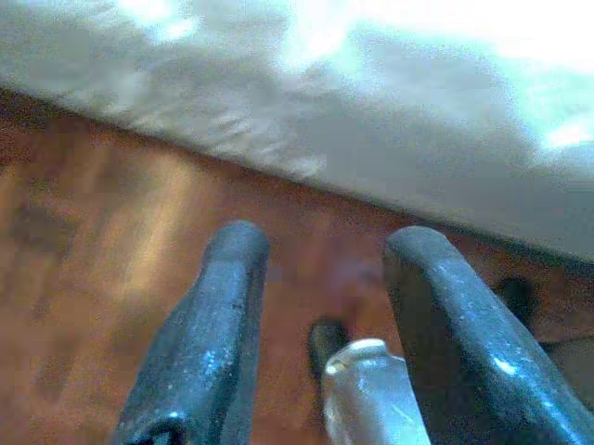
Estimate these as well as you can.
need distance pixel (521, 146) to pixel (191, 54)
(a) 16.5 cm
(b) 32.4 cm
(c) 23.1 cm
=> (c) 23.1 cm
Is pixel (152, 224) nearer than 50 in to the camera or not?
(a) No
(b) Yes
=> (b) Yes
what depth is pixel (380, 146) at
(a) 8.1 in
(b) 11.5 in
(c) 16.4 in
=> (b) 11.5 in
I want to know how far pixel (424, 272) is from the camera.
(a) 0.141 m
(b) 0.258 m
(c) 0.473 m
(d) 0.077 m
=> (d) 0.077 m
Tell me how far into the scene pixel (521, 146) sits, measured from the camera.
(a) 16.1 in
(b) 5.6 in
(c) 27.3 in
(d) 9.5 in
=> (d) 9.5 in
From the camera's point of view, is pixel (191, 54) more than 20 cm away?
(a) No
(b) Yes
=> (b) Yes
